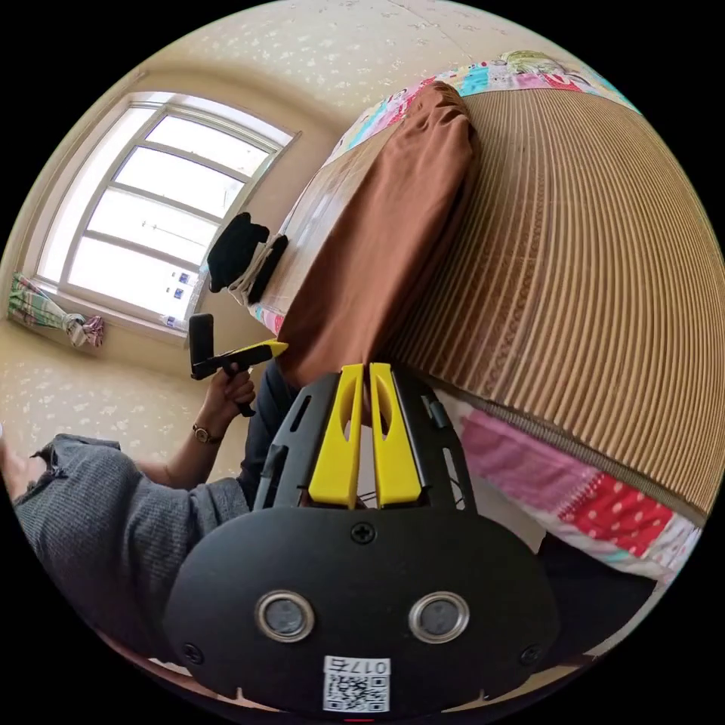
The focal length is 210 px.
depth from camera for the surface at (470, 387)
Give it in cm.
17.0
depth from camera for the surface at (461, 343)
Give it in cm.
18.7
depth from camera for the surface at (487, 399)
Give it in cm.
15.6
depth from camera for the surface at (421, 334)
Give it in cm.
22.2
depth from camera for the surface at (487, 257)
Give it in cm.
18.0
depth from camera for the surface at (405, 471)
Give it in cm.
6.5
